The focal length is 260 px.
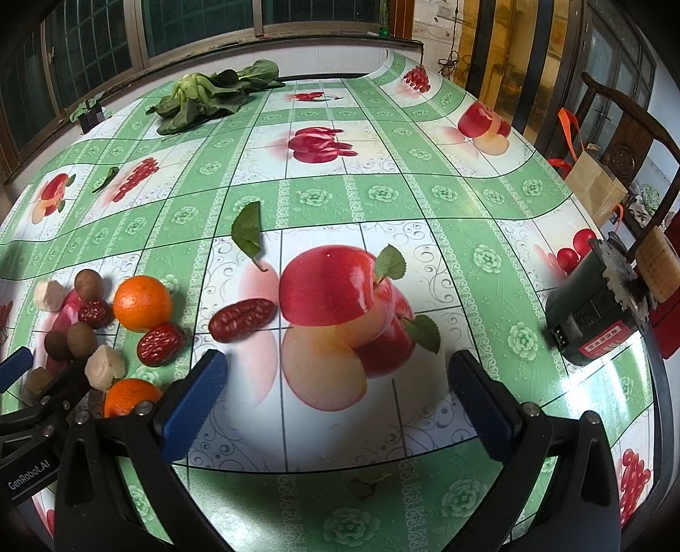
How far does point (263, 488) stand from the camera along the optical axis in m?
0.078

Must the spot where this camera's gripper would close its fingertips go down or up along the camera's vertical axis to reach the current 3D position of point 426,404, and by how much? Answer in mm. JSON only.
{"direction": "down", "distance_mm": 18}

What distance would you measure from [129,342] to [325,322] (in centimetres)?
11.4

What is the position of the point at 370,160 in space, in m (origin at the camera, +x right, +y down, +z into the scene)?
(0.030, -0.105, 0.212)

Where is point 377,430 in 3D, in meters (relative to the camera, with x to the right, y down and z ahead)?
(0.017, 0.062, 0.095)

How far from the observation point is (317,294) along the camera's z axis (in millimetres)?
133

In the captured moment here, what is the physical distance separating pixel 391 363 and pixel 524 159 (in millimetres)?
236

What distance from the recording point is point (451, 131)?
255mm

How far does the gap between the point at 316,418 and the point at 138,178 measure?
0.973 ft

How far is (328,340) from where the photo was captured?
4.67 inches

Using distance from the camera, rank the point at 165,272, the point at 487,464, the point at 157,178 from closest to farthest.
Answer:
the point at 487,464 → the point at 165,272 → the point at 157,178

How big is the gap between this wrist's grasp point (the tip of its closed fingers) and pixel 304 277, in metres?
0.043

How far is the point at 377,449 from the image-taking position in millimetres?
90

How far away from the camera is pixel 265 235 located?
157mm

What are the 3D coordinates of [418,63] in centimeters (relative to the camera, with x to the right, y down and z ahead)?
(13.5, -35.9, 30.6)

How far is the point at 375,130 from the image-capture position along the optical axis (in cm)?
25.6

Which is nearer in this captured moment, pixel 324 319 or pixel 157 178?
pixel 324 319

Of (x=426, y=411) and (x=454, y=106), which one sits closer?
(x=426, y=411)

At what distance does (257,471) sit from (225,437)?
20 millimetres

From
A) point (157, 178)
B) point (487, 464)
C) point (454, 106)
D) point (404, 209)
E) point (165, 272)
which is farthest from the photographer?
point (454, 106)

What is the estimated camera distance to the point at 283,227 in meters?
0.160

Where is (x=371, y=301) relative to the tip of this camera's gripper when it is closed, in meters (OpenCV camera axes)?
(0.016, -0.026, 0.002)

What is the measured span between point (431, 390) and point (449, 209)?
131 mm

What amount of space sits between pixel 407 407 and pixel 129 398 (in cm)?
12.2

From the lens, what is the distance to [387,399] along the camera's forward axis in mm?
103

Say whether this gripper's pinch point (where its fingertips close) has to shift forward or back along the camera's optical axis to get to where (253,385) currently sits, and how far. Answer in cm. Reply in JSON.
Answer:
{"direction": "back", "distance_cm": 2.4}

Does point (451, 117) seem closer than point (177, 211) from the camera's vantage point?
No
